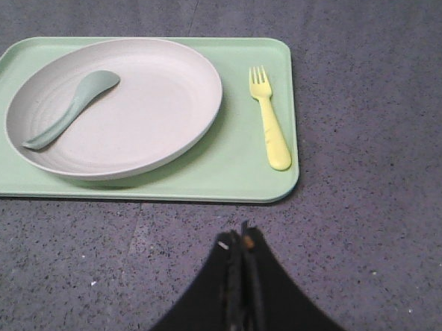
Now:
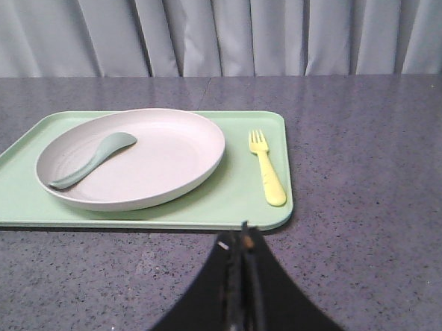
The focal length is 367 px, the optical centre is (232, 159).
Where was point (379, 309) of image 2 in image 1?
[387, 296]
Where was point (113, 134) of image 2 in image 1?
[92, 73]
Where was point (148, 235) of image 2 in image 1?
[140, 206]
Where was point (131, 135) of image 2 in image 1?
[114, 73]
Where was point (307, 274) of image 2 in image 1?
[312, 255]
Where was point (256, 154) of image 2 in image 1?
[257, 100]
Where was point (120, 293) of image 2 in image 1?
[114, 277]
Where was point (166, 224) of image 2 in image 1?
[160, 195]
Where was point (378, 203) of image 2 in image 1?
[392, 164]
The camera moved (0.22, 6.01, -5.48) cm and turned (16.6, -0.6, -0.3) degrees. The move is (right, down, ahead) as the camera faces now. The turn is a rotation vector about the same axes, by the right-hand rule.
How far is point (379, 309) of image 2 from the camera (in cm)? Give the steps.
In image 1: (387, 296)
Lens distortion: small
Without the rotation = (387, 296) rotated by (-16.6, 0.6, 0.3) degrees = (418, 438)
Disparity in y = 438 - 309 = 129 px
Pixels from centre = 438 - 159 = 279 px
Depth = (focal length * move down - pixels from centre * move ahead) / disparity = (367 * 6.01 - 279 * (-5.48)) / 129 = (2205.67 - (-1528.92)) / 129 = 3734.59 / 129 = 29.0 cm
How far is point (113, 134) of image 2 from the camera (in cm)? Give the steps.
In image 1: (92, 73)
Lens distortion: small
Without the rotation = (92, 73) rotated by (-16.6, 0.6, 0.3) degrees = (100, 180)
Disparity in y = 180 - 134 = 46 px
Pixels from centre = 180 - 159 = 21 px
Depth = (focal length * move down - pixels from centre * move ahead) / disparity = (367 * 6.01 - 21 * (-5.48)) / 46 = (2205.67 - (-115.08)) / 46 = 2320.75 / 46 = 50.5 cm
